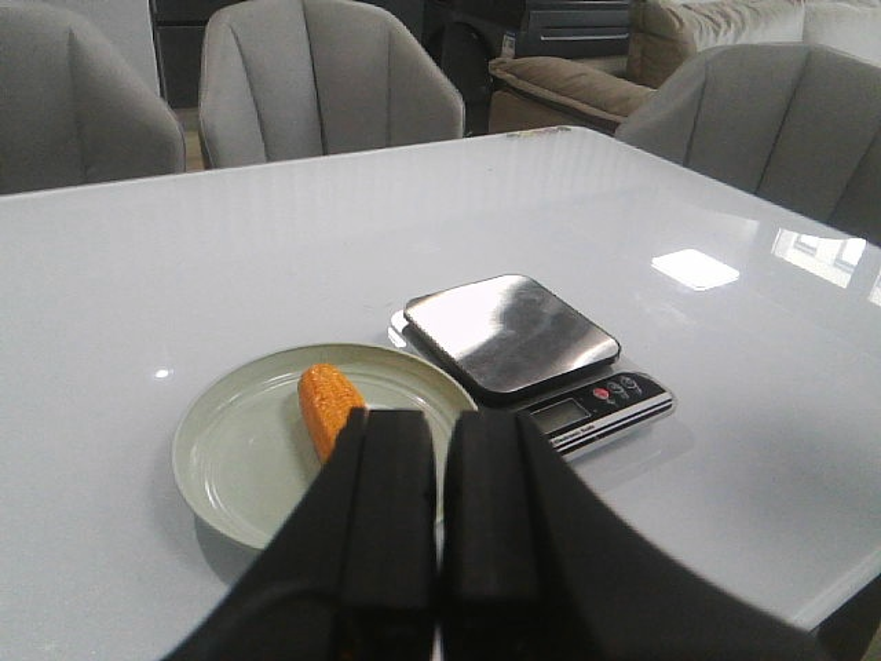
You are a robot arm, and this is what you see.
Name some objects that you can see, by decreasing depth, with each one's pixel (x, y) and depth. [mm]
- brown cushion: [585, 90], 1826 mm
- gray upholstered chair: [281, 80], 1202 mm
- gray upholstered chair: [797, 128], 1148 mm
- gray upholstered chair: [73, 110], 1016 mm
- digital kitchen scale: [510, 340], 528 mm
- light green plate: [244, 456], 440 mm

